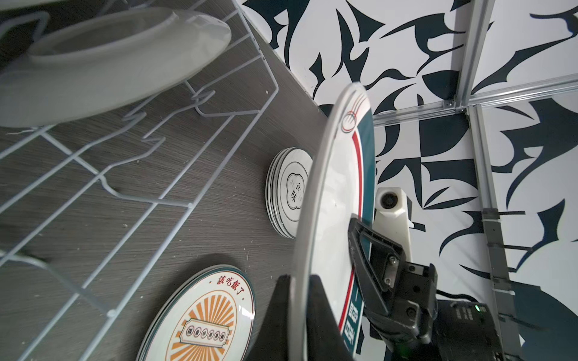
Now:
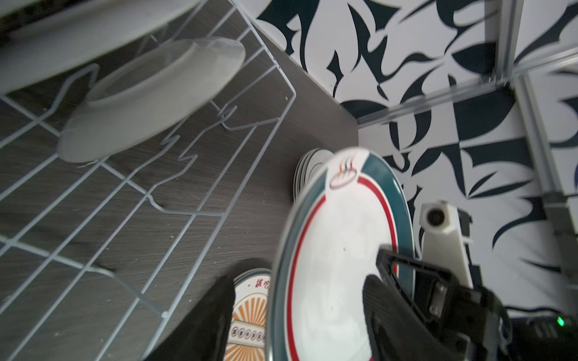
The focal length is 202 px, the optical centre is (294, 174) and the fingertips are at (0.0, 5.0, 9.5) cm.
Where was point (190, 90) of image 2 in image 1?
[164, 64]
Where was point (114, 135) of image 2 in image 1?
[63, 100]
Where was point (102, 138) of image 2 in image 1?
[47, 102]
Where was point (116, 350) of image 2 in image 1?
[43, 353]
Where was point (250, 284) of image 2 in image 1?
[212, 280]
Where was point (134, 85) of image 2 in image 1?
[94, 47]
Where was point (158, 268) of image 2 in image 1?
[106, 260]
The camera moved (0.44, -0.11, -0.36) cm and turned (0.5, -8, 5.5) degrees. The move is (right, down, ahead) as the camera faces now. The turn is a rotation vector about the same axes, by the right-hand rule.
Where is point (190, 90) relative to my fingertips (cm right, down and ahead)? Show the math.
Match in image 1: (164, 64)
Lens distortion: small
Corrected for the turn = (164, 64) rotated by (-0.5, 8, -5.5) degrees = (192, 85)
Parallax in y = 85 - 90 = -5 px, too small to triangulate
Depth by eye: about 14.5 cm
Right of the camera: about -7.5 cm
Down from the camera: about -5.6 cm
Offset = (right, down, depth) - fingertips = (-7.5, -5.6, 14.5) - (0.0, 5.0, 9.5) = (-7.5, -10.6, 5.0) cm
Would the fingertips close on that exact spot? no
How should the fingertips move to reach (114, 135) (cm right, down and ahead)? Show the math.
Match in image 1: (63, 100)
Lens distortion: small
Corrected for the turn = (63, 100) rotated by (-0.5, 8, -5.5) degrees = (115, 130)
Parallax in y = 130 - 135 = -5 px, too small to triangulate
Depth by eye: about 13.6 cm
Right of the camera: about -12.2 cm
Down from the camera: about -2.4 cm
Offset = (right, down, depth) - fingertips = (-12.2, -2.4, 13.6) - (0.0, 5.0, 9.5) = (-12.2, -7.4, 4.1) cm
Would the fingertips close on that exact spot? no
